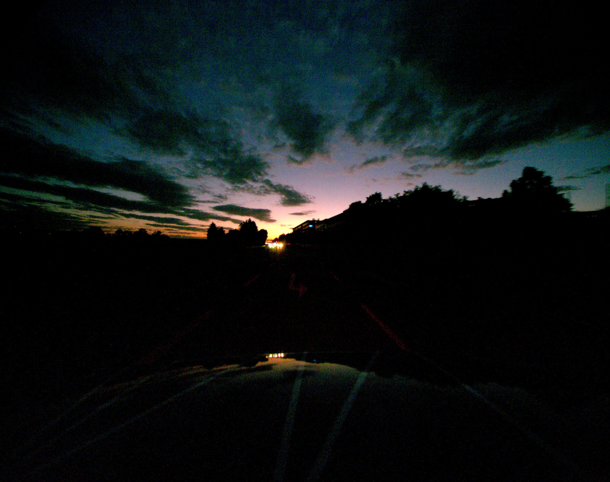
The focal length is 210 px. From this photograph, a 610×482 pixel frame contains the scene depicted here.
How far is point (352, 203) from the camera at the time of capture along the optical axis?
56144 millimetres

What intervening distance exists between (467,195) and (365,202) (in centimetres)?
2490

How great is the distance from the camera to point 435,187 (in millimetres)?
29304

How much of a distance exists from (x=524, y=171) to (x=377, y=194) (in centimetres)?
2347

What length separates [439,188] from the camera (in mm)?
31723

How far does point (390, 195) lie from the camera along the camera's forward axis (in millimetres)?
42547

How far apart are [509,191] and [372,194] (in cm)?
2276

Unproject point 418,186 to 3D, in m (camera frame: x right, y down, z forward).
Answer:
(17.05, -8.67, 32.66)

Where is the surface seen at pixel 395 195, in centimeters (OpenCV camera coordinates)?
(1711, -920, 4110)

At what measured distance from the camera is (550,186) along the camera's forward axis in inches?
1199

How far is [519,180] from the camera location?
31.8 m

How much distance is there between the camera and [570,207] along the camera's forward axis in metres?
26.6

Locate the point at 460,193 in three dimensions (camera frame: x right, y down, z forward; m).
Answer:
(18.56, -5.96, 25.70)

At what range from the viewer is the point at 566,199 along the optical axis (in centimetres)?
2910

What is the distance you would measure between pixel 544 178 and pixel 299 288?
40.6 meters

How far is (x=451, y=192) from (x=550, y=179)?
16819 millimetres

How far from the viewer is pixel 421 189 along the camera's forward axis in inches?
1269
